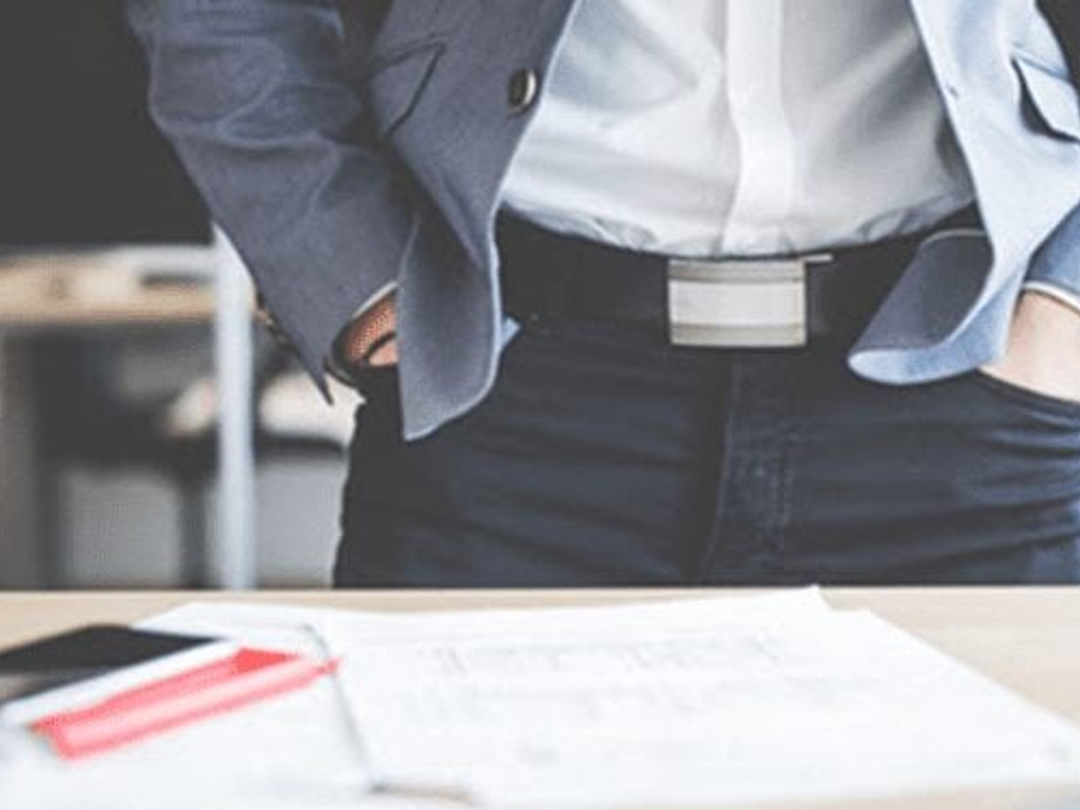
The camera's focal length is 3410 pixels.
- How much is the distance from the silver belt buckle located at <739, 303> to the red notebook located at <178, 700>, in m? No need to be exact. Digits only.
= 0.5
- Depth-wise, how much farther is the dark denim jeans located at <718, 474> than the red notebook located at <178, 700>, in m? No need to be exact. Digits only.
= 0.4
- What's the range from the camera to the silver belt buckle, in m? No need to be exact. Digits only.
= 1.7
